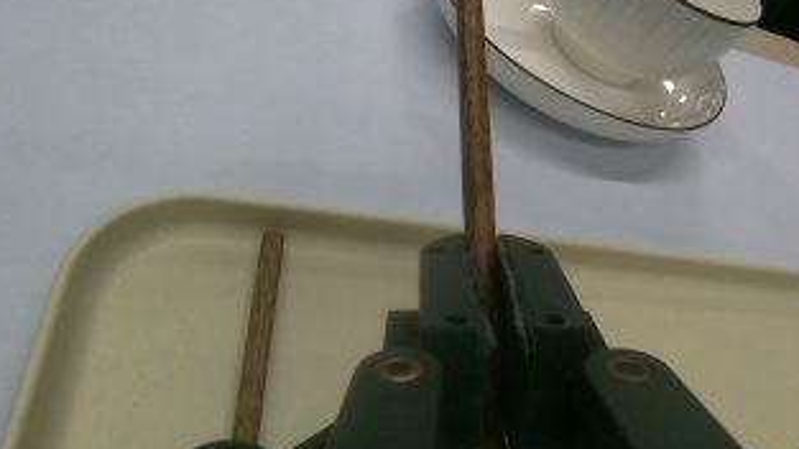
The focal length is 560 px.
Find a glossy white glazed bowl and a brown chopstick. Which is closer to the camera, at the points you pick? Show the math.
Glossy white glazed bowl: at (657, 8), depth ≈ 24.3 cm
Brown chopstick: at (269, 261), depth ≈ 16.9 cm
Compare the depths: 16.9 < 24.3
Closer to the camera: brown chopstick
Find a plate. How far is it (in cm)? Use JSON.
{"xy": [611, 121], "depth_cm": 24.7}
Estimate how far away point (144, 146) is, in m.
0.186
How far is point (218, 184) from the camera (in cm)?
18.8
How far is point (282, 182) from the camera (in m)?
0.198
